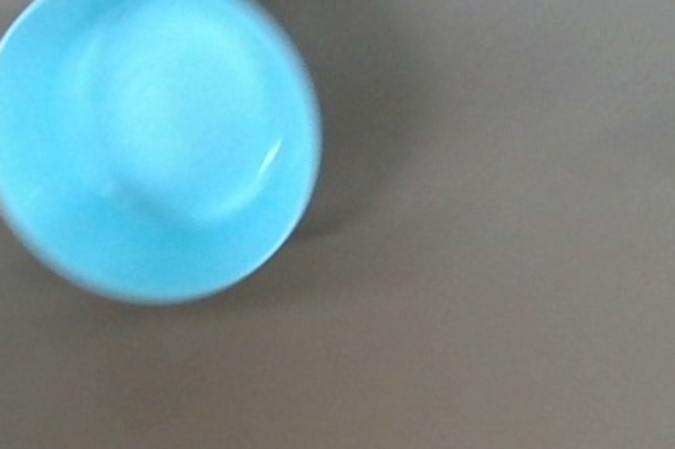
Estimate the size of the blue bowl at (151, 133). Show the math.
Actual span ≈ 12.4 cm
Edges: (27, 9), (272, 255)
Span in pixels = √((272 − 27)² + (255 − 9)²) = 347 px
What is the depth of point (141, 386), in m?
0.365
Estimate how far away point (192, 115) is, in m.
0.315
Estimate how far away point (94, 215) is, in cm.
32.7
